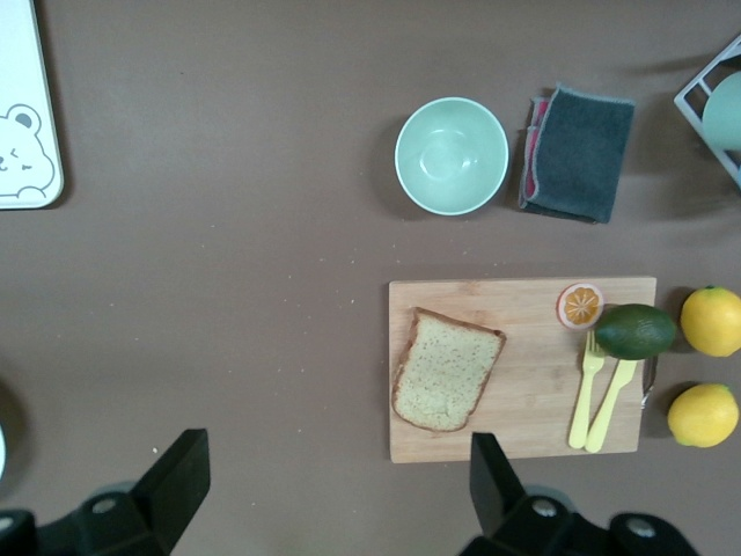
how far r the fingers from the slice @ (448, 356)
A: 27.0 cm B: 38.6 cm
B

